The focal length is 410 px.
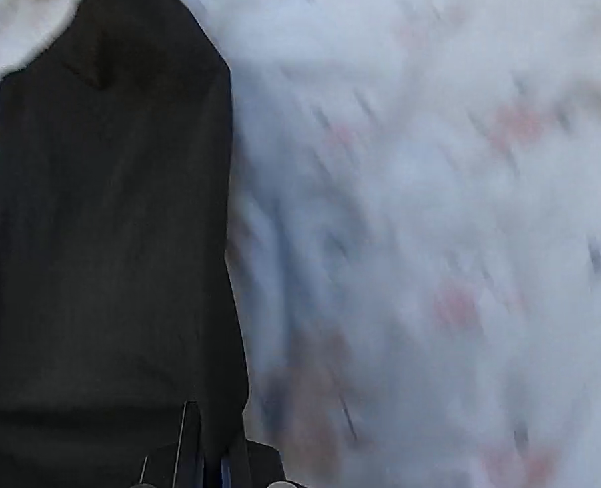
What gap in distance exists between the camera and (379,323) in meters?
0.17

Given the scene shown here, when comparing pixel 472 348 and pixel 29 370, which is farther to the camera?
pixel 29 370

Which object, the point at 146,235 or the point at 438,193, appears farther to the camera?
the point at 146,235

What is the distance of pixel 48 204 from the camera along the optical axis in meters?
0.23

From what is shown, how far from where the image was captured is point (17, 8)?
1.220 ft

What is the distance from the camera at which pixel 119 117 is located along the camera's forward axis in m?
0.23

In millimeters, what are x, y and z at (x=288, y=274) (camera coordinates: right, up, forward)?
(-6, -14, 193)

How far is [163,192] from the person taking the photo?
20.5cm

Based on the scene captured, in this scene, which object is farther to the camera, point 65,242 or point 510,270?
point 65,242

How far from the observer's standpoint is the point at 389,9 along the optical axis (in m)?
0.20

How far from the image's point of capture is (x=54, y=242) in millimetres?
223

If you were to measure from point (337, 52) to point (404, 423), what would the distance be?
183mm

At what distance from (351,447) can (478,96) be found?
16.9 centimetres

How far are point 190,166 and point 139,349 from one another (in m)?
0.10

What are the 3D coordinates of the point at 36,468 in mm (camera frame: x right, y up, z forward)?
(-152, -130, 178)

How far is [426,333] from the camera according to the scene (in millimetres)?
165

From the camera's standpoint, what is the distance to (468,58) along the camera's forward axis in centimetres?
17.3

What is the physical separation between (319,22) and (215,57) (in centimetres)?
6.2

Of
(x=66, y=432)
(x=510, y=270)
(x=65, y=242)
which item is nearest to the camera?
(x=510, y=270)

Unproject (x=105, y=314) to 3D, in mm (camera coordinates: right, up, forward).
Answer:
(-103, -36, 198)

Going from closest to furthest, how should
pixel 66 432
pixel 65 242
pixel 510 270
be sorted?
pixel 510 270 → pixel 66 432 → pixel 65 242

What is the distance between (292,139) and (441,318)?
0.361 feet

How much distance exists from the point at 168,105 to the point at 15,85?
0.17m
